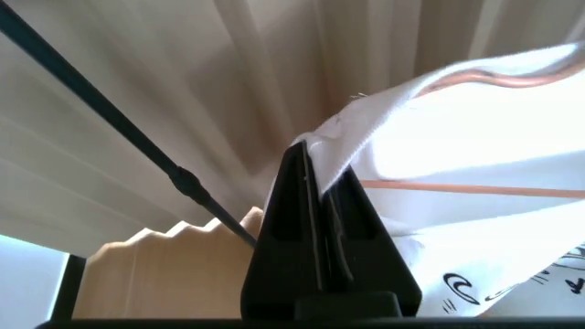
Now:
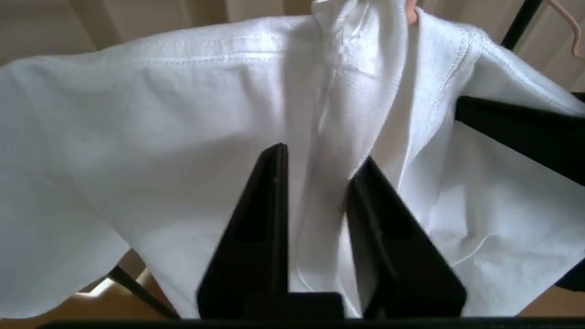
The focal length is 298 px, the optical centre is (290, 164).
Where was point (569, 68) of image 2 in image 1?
out of view
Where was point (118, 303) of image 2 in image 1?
[224, 241]
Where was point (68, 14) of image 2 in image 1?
out of view
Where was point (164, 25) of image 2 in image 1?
out of view
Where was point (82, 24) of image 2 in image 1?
out of view
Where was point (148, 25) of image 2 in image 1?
out of view
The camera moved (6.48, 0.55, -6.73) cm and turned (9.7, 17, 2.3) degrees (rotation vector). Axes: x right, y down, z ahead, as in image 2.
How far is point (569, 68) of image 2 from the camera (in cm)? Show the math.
In image 1: out of view, so can't triangulate
Estimated depth: about 94.8 cm
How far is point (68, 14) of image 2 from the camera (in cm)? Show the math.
In image 1: out of view, so can't triangulate
Estimated depth: about 48.8 cm
